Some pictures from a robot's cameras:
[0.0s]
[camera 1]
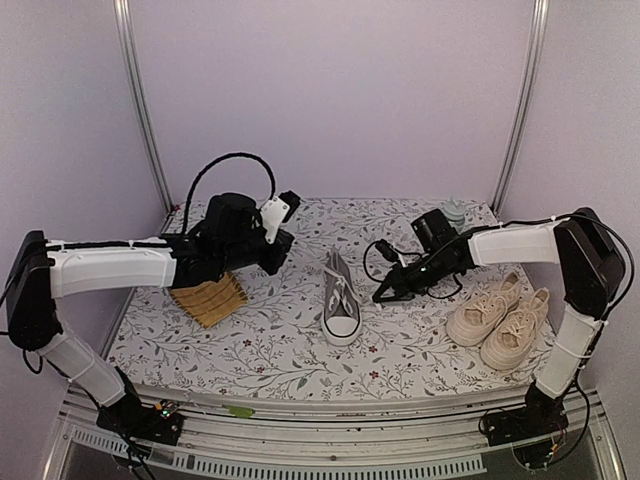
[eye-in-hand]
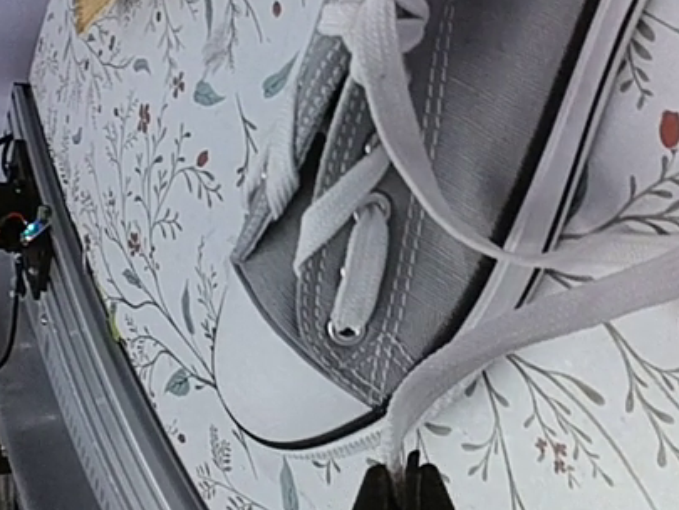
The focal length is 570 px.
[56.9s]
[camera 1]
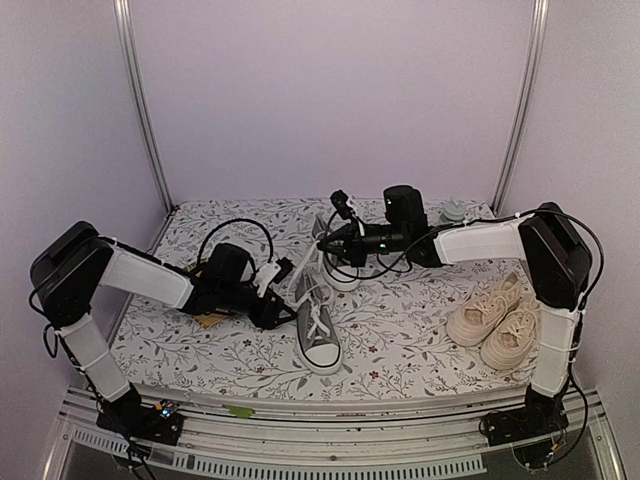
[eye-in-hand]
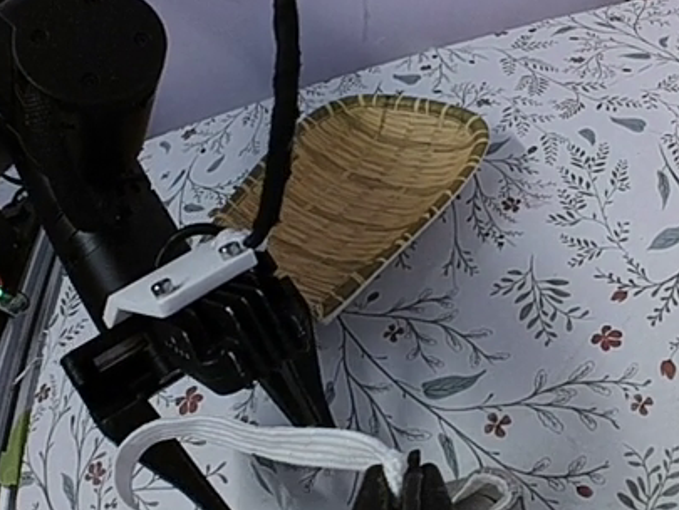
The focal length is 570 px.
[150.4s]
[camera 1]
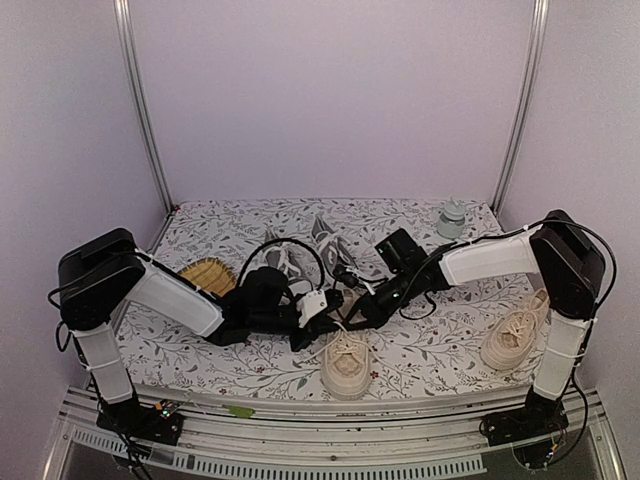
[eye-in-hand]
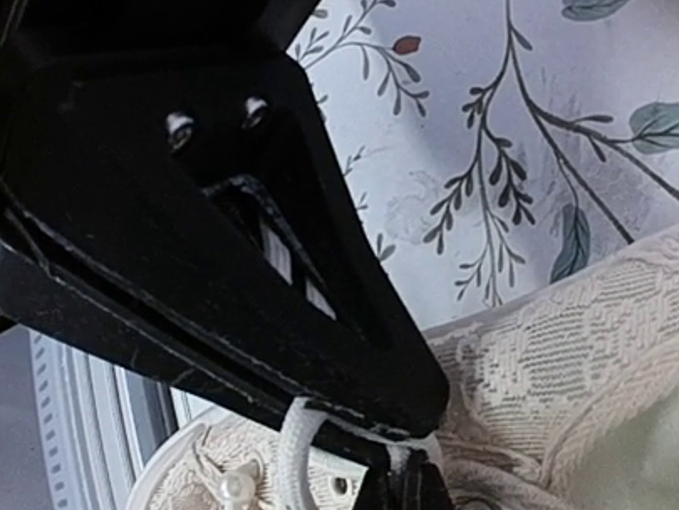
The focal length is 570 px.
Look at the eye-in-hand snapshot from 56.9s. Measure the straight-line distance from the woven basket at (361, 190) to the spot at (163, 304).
25.8 centimetres
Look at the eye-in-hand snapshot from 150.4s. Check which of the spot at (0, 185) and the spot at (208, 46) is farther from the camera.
the spot at (208, 46)
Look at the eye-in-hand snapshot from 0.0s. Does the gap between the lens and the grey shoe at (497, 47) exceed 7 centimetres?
yep
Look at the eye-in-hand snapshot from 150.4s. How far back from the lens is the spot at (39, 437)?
33.9 centimetres
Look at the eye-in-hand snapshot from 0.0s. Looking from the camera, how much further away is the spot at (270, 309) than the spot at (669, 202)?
3.5 centimetres
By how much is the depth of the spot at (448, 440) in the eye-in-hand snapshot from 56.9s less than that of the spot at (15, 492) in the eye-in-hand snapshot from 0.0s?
45.9 centimetres
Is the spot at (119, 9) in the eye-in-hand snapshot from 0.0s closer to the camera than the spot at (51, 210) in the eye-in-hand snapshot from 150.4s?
nope
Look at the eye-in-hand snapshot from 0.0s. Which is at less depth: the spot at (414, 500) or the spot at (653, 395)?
the spot at (414, 500)
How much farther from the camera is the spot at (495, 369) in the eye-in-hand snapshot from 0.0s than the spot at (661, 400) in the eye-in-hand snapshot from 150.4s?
8.3 centimetres
